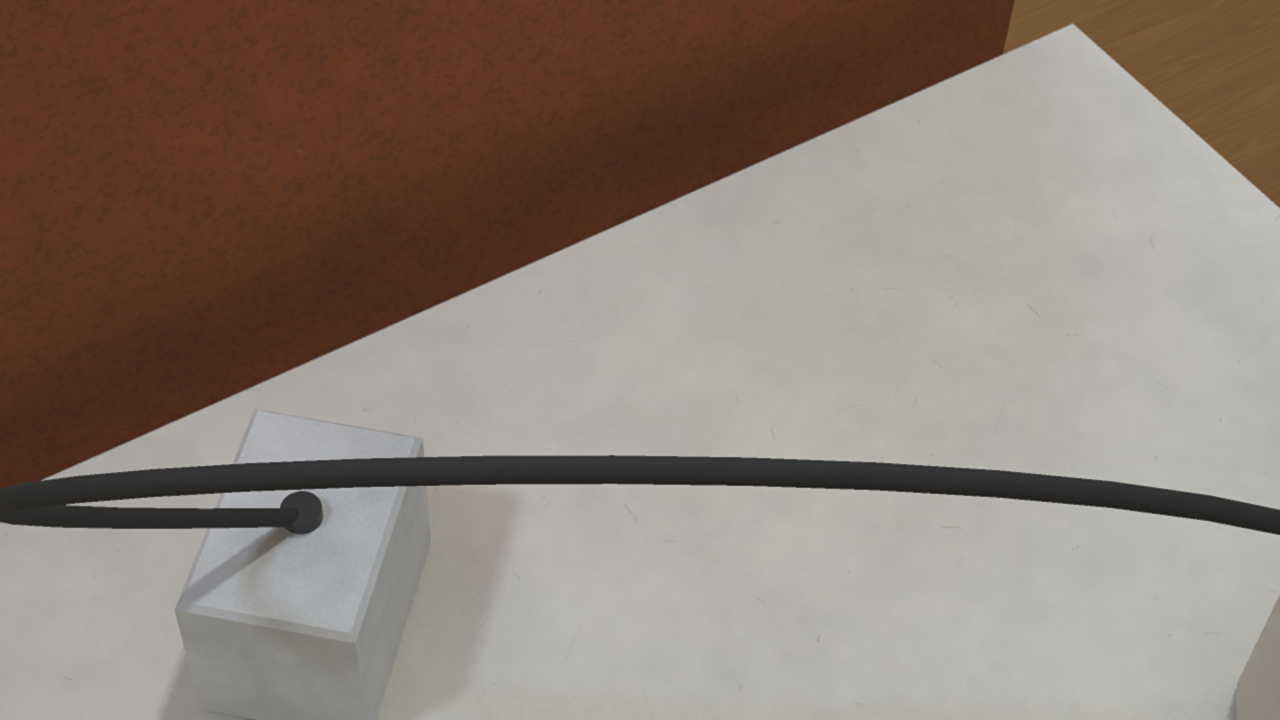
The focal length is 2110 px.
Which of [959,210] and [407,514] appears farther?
[959,210]

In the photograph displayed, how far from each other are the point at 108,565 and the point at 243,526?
10.7 centimetres

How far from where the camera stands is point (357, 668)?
2.084ft

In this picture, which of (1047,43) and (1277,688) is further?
(1047,43)

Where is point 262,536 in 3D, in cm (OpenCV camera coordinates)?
(-11.6, 5.4, 64.5)

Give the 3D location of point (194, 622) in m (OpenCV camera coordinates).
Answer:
(-0.134, 0.079, 0.633)

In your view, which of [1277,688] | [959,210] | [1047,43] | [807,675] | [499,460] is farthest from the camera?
[1047,43]

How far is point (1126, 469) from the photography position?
75.0cm

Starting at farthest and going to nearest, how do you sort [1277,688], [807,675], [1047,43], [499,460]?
[1047,43] → [807,675] → [1277,688] → [499,460]

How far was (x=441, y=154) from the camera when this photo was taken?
31.71 inches

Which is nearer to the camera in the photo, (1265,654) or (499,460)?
(499,460)

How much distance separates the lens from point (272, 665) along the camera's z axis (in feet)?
2.113

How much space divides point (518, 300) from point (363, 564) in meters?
0.178

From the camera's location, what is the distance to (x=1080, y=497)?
1.498 ft

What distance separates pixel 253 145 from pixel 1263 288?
0.384 meters

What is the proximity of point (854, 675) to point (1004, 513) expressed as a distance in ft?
0.287

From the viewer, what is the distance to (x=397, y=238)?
0.825m

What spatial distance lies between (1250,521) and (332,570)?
28.2 centimetres

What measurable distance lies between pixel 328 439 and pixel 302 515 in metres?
0.034

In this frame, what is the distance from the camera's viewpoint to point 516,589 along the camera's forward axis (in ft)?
2.328

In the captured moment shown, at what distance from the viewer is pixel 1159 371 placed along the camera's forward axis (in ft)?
2.556

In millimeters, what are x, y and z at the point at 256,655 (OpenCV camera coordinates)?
(-117, 90, 641)

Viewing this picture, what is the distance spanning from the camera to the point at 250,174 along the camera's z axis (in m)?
0.755
